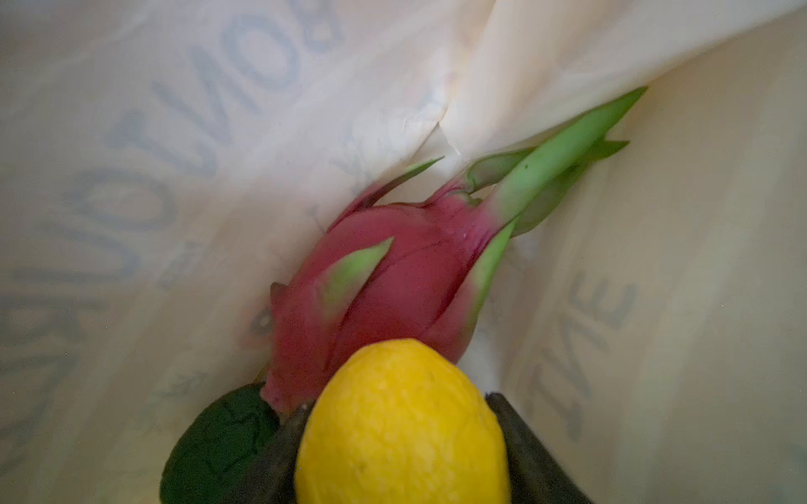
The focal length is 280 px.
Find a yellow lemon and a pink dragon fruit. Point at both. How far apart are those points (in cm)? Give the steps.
Yellow lemon: pixel (404, 439), depth ~ 6.3 cm
Pink dragon fruit: pixel (393, 277), depth ~ 10.4 cm
Gap across the image ~ 3.1 cm
Depth gap = 10.4 - 6.3 = 4.1 cm
Total distance = sqrt(gap across the image**2 + depth gap**2) = sqrt(3.1**2 + 4.1**2) = 5.1 cm
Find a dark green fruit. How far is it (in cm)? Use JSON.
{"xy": [228, 434], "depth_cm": 12.2}
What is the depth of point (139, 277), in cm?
9.6
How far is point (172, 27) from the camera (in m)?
0.068
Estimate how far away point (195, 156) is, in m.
0.088
